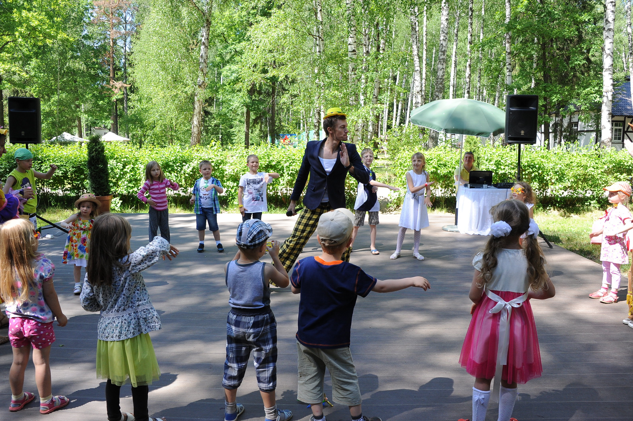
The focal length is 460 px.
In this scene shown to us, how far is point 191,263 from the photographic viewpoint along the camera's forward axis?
720 centimetres

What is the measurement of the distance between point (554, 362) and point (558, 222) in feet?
25.9

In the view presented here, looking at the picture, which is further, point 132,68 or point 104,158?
point 132,68

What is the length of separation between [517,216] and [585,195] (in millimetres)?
10798

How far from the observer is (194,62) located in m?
25.1

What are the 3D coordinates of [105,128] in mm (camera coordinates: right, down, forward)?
(-26850, -10393, 58938)

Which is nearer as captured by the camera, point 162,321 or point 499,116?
point 162,321

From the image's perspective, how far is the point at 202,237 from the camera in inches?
311

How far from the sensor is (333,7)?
1978cm

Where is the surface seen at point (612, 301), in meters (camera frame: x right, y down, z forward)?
(3.40, 1.05, 5.32)

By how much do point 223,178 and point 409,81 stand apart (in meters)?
33.4

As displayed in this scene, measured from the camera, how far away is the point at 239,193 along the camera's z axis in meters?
7.39

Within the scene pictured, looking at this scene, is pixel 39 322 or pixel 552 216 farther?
pixel 552 216

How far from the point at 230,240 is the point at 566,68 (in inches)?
867

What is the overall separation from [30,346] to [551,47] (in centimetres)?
2694

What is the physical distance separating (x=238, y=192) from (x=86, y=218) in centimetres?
276

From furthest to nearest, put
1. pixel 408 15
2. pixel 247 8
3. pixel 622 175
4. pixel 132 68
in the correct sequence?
pixel 132 68, pixel 408 15, pixel 247 8, pixel 622 175

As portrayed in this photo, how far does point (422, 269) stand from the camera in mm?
6754

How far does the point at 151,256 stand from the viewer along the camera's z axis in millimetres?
2725

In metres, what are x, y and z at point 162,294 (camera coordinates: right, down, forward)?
(-1.89, 1.03, 5.69)

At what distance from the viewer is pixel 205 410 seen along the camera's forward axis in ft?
10.1

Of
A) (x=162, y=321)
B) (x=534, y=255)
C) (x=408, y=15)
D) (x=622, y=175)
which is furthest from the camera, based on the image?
(x=408, y=15)

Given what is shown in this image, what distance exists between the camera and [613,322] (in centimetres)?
476
